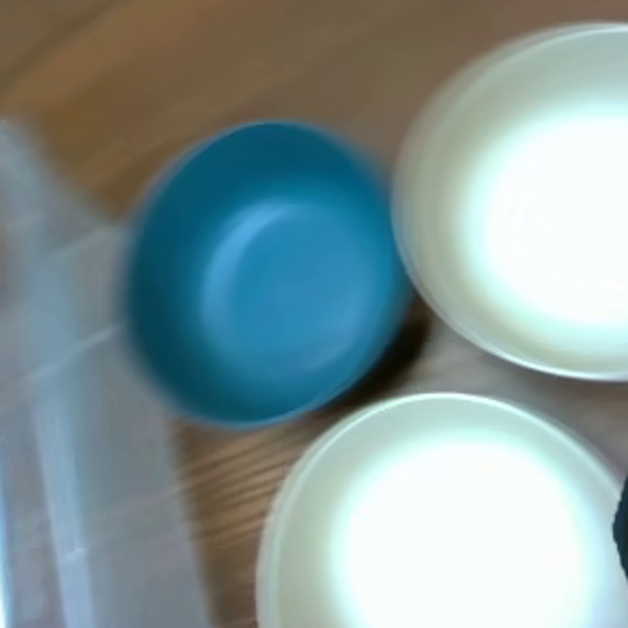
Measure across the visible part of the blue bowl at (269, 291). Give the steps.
True span ≈ 16.3 cm
Opposite edges: (227, 131), (293, 414)
Apparent span = sqrt((293 - 227)^2 + (414 - 131)^2) = 291 px
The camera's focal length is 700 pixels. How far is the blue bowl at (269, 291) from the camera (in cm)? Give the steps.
Distance = focal length * true span / apparent span = 700 * 16.3 / 291 = 39.2 cm
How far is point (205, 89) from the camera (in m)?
0.504
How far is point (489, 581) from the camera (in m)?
0.336
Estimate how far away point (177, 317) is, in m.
0.421
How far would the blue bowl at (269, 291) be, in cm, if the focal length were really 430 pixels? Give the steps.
Distance = focal length * true span / apparent span = 430 * 16.3 / 291 = 24.1 cm
